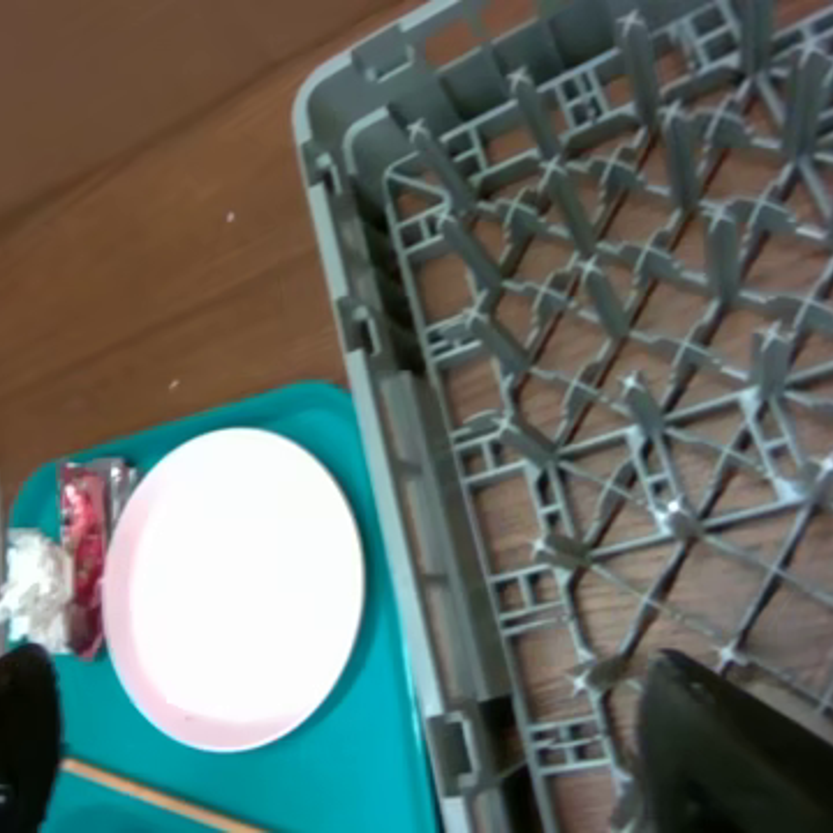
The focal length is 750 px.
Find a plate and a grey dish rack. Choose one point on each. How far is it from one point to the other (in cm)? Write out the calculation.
Plate: pixel (237, 577), depth ~ 45.8 cm
Grey dish rack: pixel (764, 359), depth ~ 32.2 cm
Offset across the image ~ 27.6 cm
Depth offset = 45.8 - 32.2 = 13.6 cm
Straight-line distance = sqrt(offset across the image**2 + depth offset**2) = sqrt(27.6**2 + 13.6**2) = 30.8 cm
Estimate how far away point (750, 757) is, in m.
0.069
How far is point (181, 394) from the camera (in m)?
0.524
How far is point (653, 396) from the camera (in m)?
0.362
